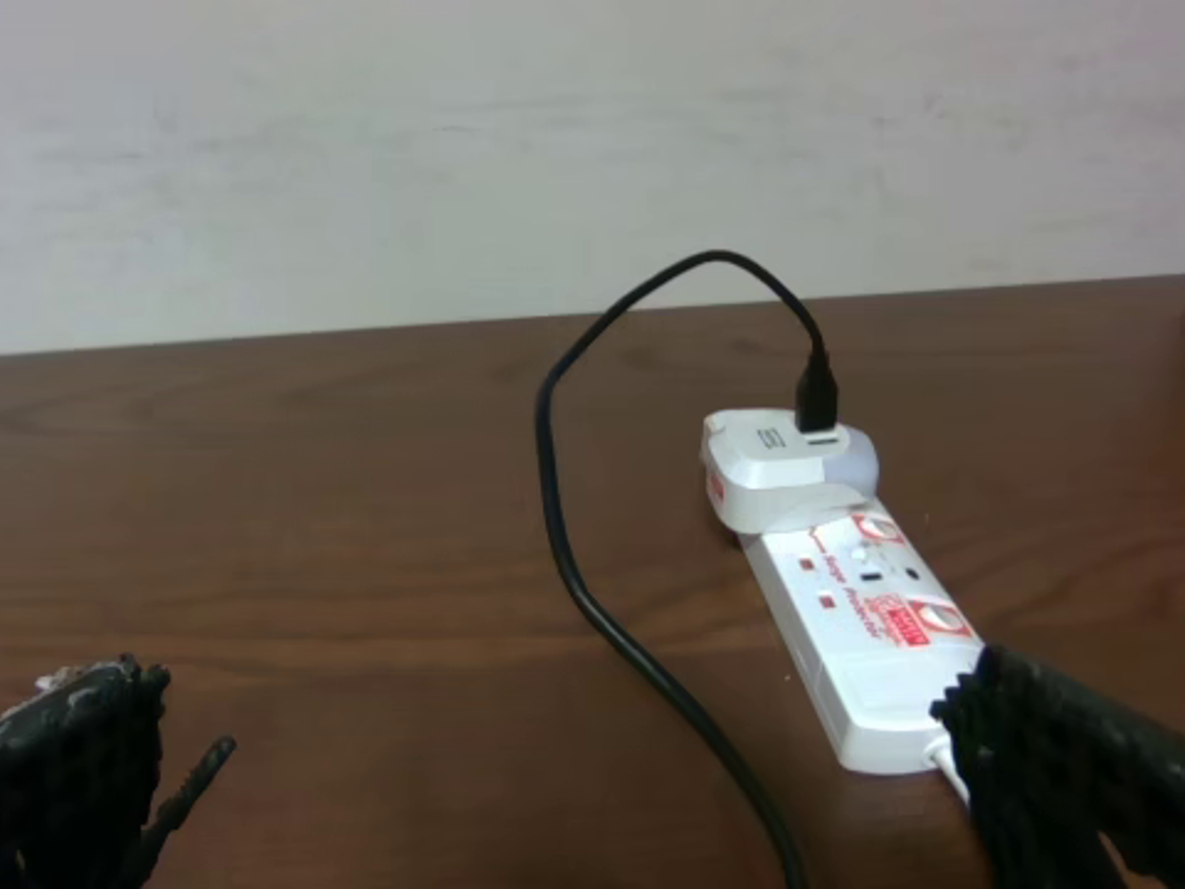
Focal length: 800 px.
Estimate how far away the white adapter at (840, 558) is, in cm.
31.6
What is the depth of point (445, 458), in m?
0.46
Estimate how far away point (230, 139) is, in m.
0.55
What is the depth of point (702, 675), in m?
0.31
